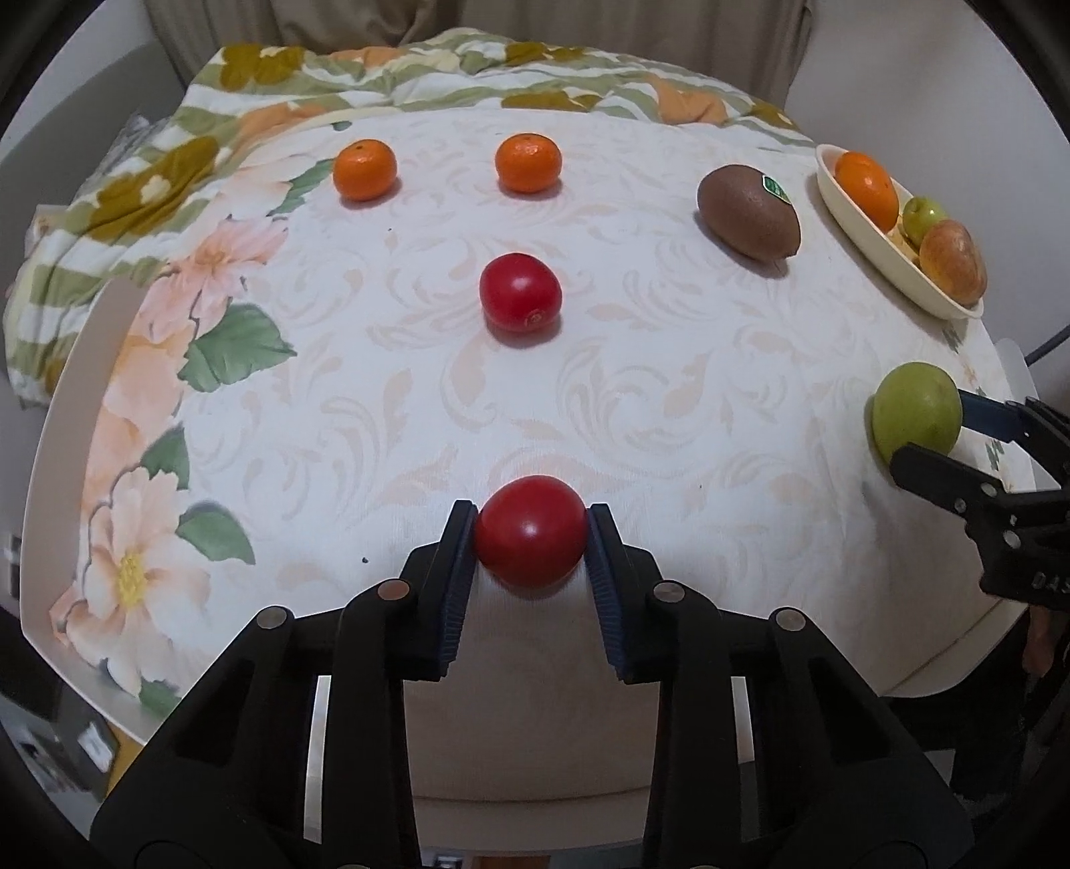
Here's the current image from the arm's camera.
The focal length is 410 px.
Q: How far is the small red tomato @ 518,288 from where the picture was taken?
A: The camera is 5.7 inches from the small red tomato @ 518,288.
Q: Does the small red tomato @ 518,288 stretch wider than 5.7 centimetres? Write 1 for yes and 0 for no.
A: 0
